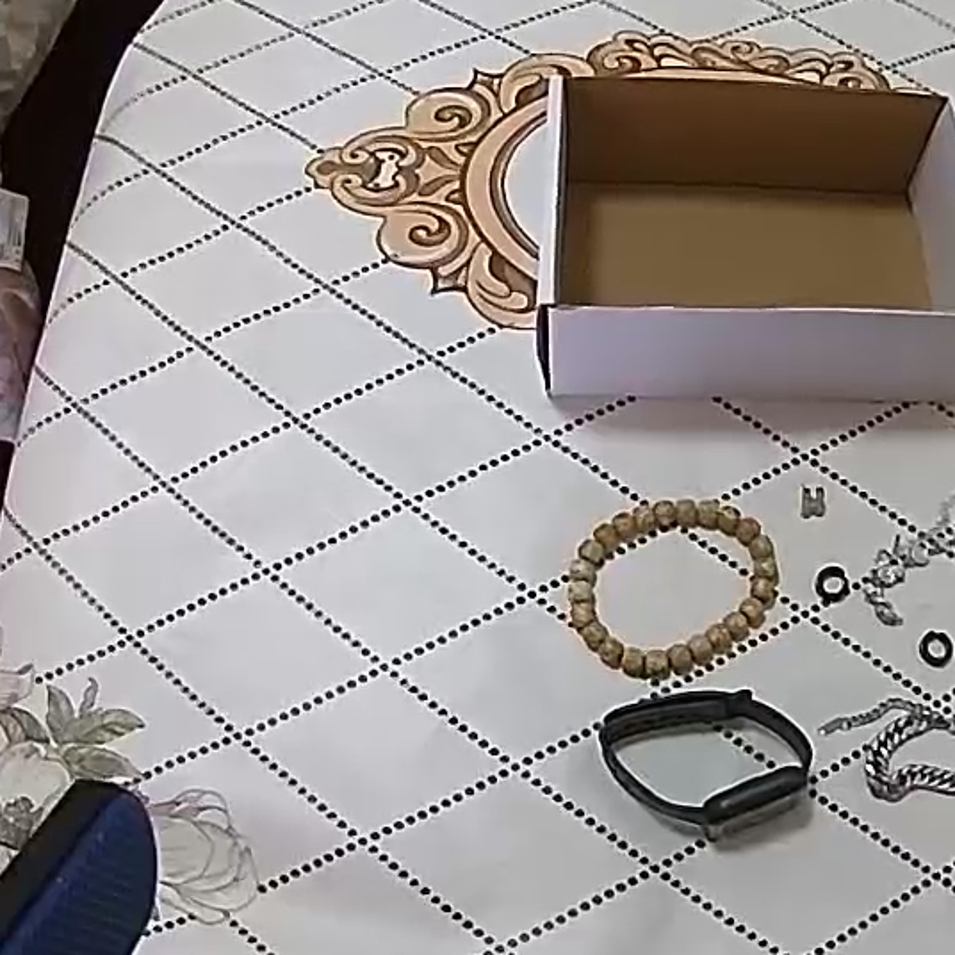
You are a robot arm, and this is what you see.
If you stood beside the camera facing the same way as the lens, which side is the white diamond-patterned cloth at (305, 579) on, left or right? left
Suppose a toy car drives from the white diamond-patterned cloth at (305, 579) straight to the photo's right side. Does it have to cross the middle of the photo? yes
Rejecting the object shown lower in the frame, which of the tiny clasp at (816, 499) or the black wristband at (706, 761) would be chosen? the tiny clasp
